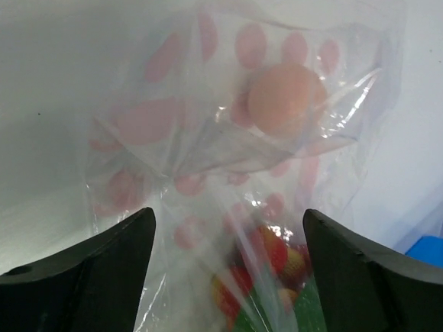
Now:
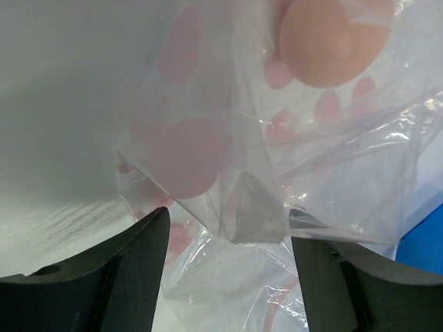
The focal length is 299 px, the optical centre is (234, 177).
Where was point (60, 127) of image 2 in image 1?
[84, 156]
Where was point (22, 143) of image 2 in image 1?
[54, 168]
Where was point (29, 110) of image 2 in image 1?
[63, 141]
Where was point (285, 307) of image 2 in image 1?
out of view
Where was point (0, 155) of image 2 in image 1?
[36, 176]
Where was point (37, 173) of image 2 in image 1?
[62, 193]
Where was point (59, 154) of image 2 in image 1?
[80, 178]
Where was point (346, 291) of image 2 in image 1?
on the gripper
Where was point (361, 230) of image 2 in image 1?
hidden
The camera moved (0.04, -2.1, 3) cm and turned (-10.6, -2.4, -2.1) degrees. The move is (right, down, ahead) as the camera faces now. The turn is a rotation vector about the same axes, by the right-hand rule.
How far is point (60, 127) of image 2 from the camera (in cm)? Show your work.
In image 1: (84, 156)
Lens distortion: small
Without the rotation = (84, 156) rotated by (10.6, 2.4, 2.1) degrees = (97, 95)
Shift in x = 97 − 60 = 37 px
Pixels from centre = 97 − 234 = -137 px
Depth = (focal length × move right − pixels from centre × move ahead) ÷ shift = (299 × 0.04 − (-137) × 3) ÷ 37 = (11.96 − (-411)) ÷ 37 = 422.96 ÷ 37 = 11.4 cm
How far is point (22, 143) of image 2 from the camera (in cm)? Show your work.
In image 1: (54, 168)
Lens distortion: small
Without the rotation = (54, 168) rotated by (10.6, 2.4, 2.1) degrees = (68, 106)
Shift in x = 68 − 22 = 46 px
Pixels from centre = 68 − 234 = -166 px
Depth = (focal length × move right − pixels from centre × move ahead) ÷ shift = (299 × 0.04 − (-166) × 3) ÷ 46 = (11.96 − (-498)) ÷ 46 = 509.96 ÷ 46 = 11.1 cm
